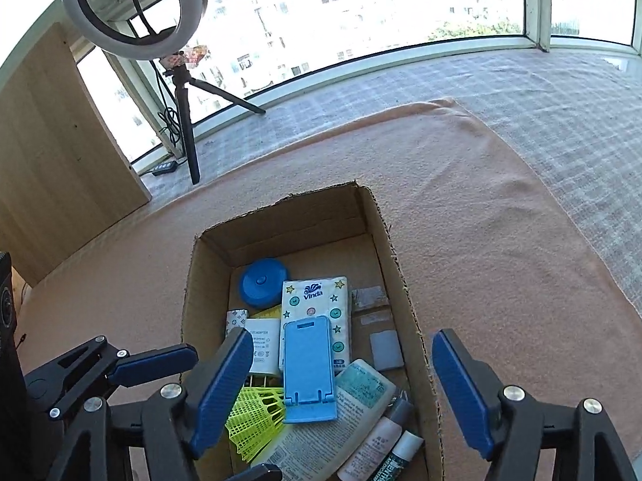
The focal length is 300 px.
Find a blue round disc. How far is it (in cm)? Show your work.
Pixel: (261, 281)
Edge pixels: (254, 307), (271, 258)
Span in the image = √((271 - 254)² + (307 - 258)²) = 52 px
Physical span ≈ 4.9 cm
Distance = focal length · physical span / span in the image = 300 · 4.9 / 52 = 28.3 cm
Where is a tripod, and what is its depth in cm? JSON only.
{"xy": [181, 76], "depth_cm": 35.3}
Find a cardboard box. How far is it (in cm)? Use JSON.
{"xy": [328, 232], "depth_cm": 28.2}
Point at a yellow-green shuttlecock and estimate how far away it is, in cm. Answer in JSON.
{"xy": [256, 418], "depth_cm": 16.8}
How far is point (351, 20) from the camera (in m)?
0.453
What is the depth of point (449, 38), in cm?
50.6
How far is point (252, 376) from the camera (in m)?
0.215
